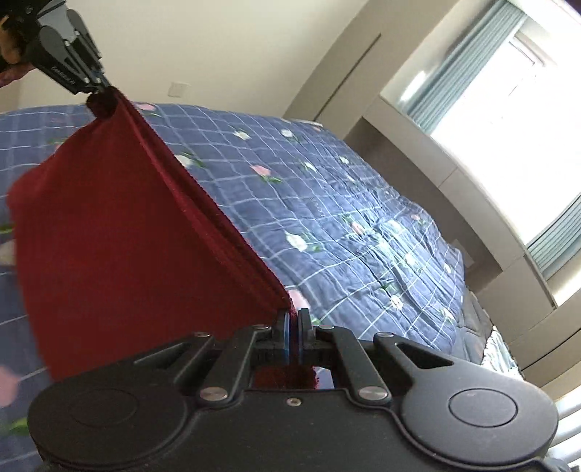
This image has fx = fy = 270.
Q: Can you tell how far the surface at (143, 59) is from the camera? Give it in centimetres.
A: 92.3 cm
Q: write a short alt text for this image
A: A wrist camera view of a dark red cloth held up by grippers over a bed with a blue floral cover.
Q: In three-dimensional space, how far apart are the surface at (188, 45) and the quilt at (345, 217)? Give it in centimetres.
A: 120.8 cm
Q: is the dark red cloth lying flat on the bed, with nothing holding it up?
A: No, a gripper is holding it up.
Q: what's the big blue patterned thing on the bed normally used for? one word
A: Bedding
